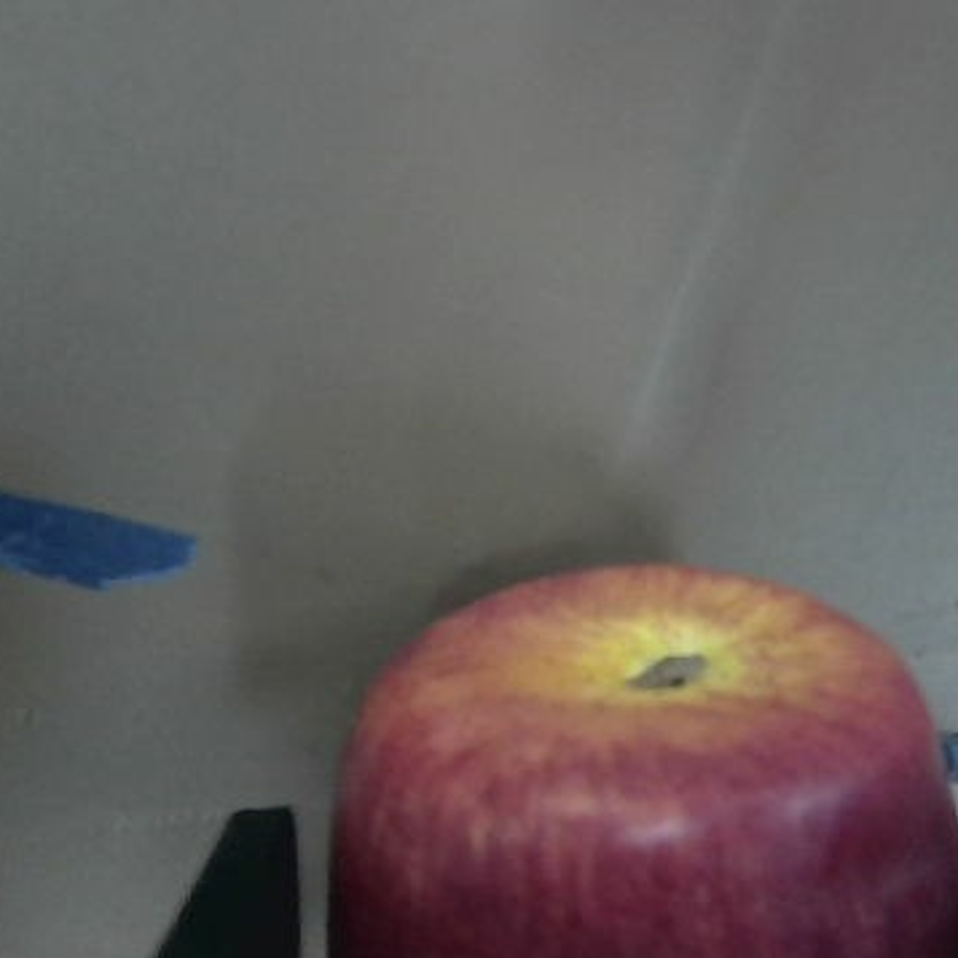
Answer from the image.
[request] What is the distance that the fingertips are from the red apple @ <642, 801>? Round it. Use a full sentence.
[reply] Measured at the fingertips, my distance to the red apple @ <642, 801> is 5 cm.
